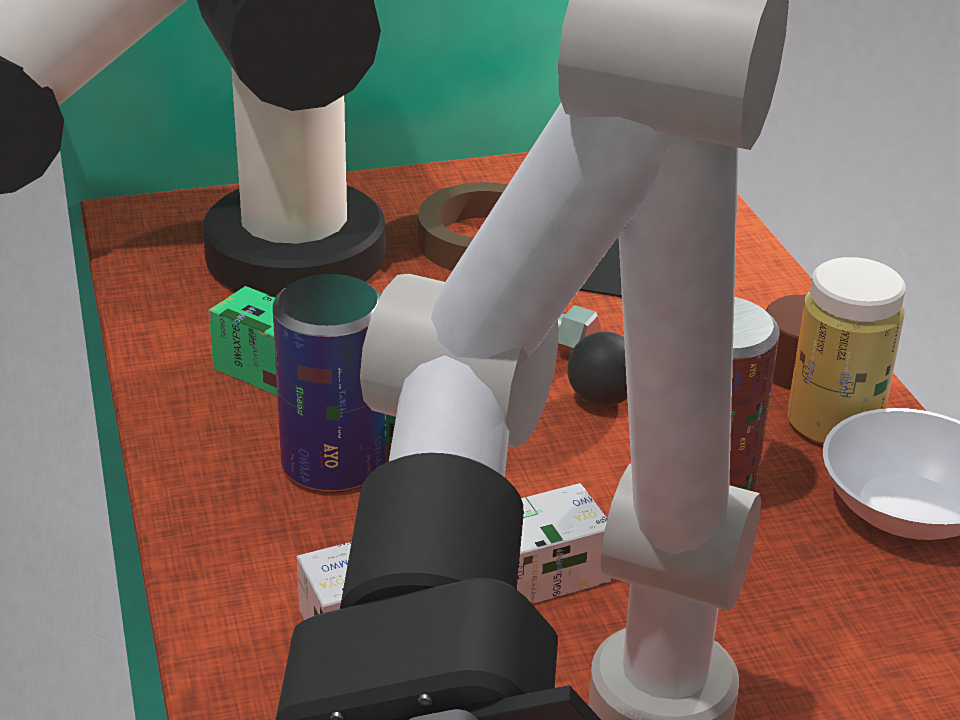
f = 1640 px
(1) what is distance between point x=826, y=354 and the bowl at x=899, y=470
I need it in inches. A rough figure will do. Just the number.
Solution: 3
(2) Tell me the distance between the camera and the ball at x=599, y=369. I need it in inches. A rough figure will do. Just the number.
Solution: 42
(3) Is it the jar at x=845, y=344 or point x=924, y=701 that's closer to the camera?
Solution: point x=924, y=701
